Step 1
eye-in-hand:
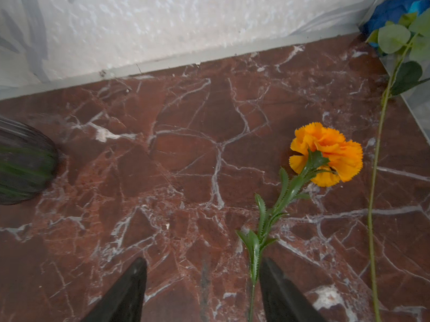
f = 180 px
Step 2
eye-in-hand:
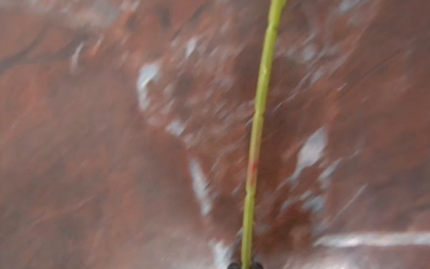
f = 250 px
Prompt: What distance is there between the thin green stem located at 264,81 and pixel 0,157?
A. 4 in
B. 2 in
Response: A

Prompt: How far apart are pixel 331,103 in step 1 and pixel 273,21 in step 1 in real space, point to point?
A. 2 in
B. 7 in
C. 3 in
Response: B

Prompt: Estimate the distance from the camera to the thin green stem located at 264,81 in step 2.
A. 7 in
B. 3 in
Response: B

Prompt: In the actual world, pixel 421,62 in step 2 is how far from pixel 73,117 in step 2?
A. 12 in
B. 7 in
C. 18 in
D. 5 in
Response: D

